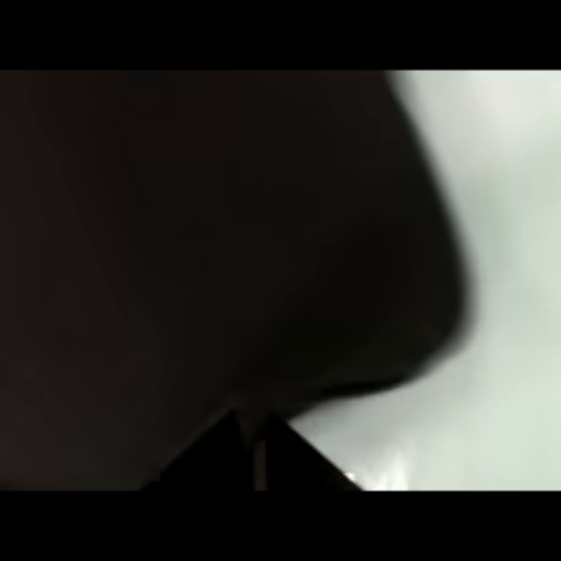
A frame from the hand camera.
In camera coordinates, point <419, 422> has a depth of 20.7 centimeters.
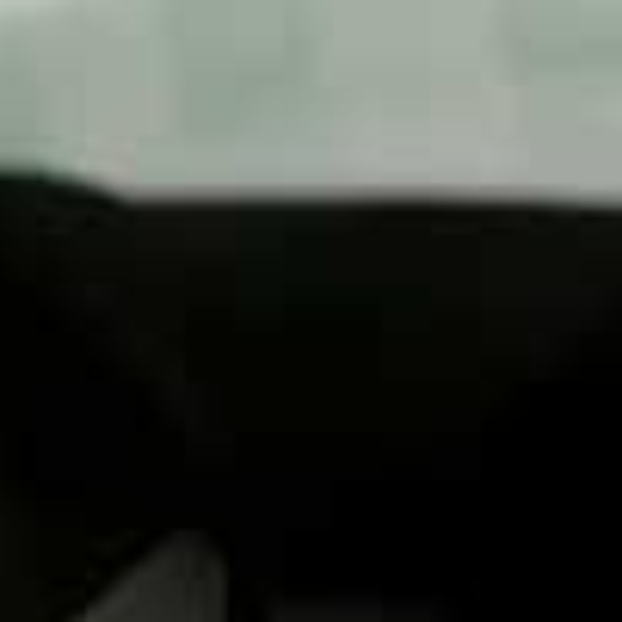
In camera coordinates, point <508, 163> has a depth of 25.7 centimeters.
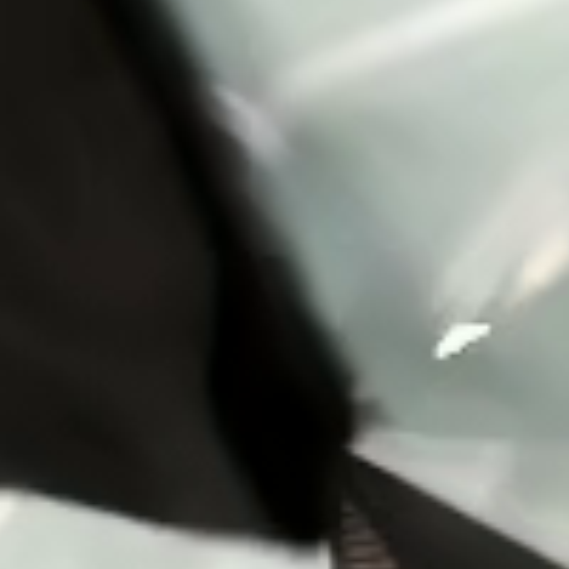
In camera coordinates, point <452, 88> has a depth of 14.4 centimeters.
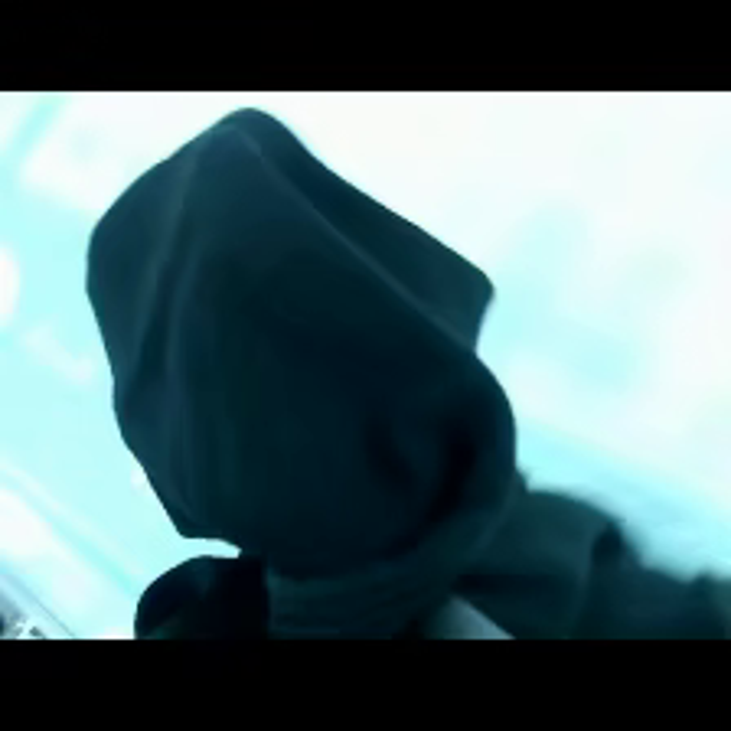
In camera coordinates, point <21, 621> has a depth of 61.9 centimeters.
